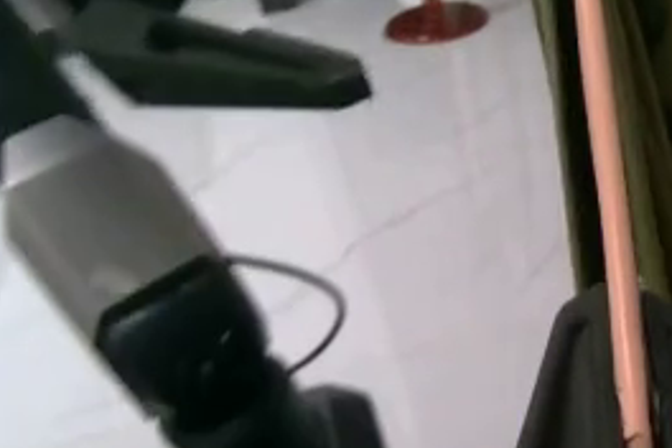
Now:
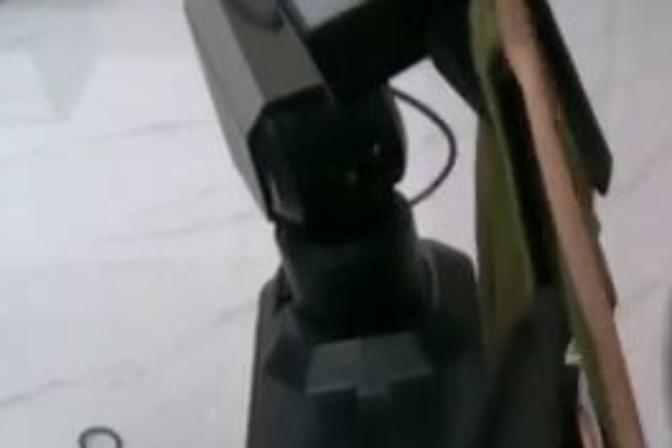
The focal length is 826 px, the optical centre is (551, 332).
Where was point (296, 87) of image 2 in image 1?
[127, 291]
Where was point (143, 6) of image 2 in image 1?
hidden
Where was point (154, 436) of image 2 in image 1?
out of view
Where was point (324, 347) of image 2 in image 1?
out of view
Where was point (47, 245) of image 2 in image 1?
out of view
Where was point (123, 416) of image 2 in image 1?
out of view
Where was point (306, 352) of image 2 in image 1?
out of view
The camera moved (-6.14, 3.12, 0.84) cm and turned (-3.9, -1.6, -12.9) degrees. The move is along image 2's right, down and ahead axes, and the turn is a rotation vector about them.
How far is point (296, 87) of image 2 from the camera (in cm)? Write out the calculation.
In image 1: (127, 291)
Lens distortion: small
Corrected for the turn = (127, 291) rotated by (3.9, 1.6, 12.9) degrees = (178, 145)
Disparity in x = 178 - 296 = -118 px
Pixels from centre = 178 - 551 = -373 px
Depth = (focal length · move right - pixels from centre · move ahead) / disparity = (826 · (-6.14) - (-373) · 0.84) / (-118) = (-5071.64 - (-313.32)) / (-118) = -4758.32 / (-118) = 40.3 cm
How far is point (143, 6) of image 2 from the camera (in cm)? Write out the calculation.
In image 1: hidden, so can't triangulate
Estimated depth ≈ 251.0 cm
